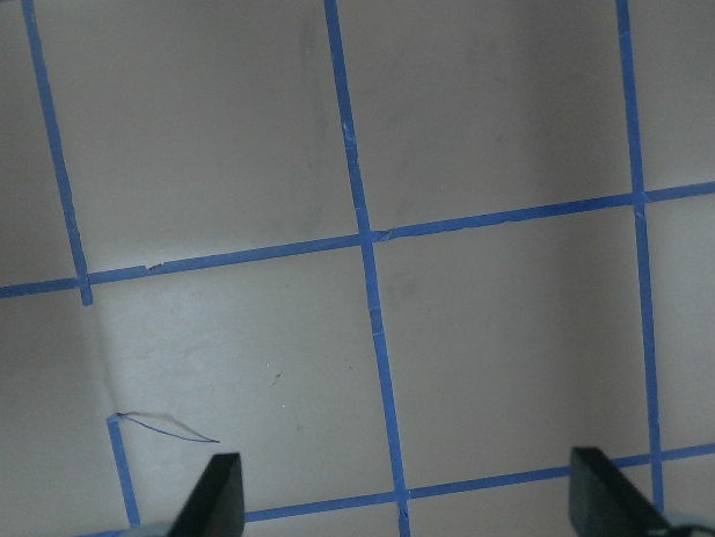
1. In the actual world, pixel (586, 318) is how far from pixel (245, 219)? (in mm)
311mm
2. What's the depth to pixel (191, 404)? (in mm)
481mm
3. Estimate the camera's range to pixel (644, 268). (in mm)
469mm
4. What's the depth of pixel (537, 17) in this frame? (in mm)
434mm
